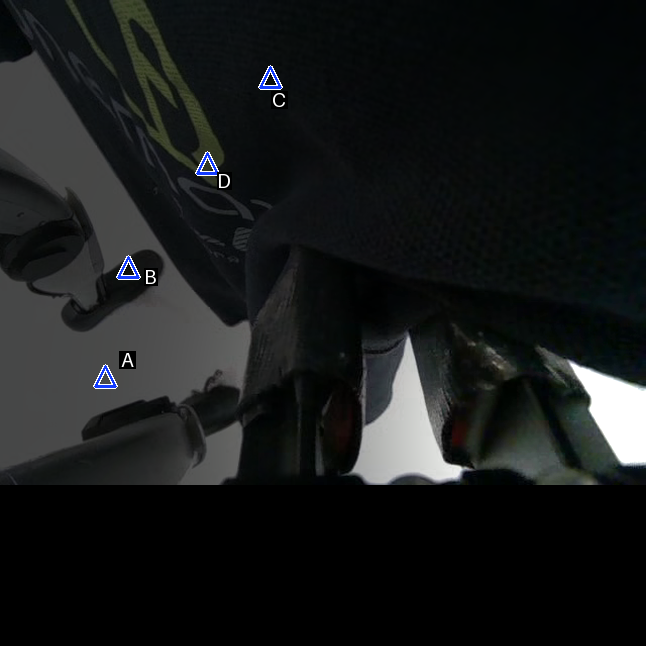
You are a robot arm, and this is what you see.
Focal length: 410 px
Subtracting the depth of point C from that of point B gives 68.4 centimetres.
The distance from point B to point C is 77.2 centimetres.
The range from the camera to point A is 71.9 centimetres.
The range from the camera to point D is 11.3 centimetres.
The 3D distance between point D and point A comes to 75.1 centimetres.
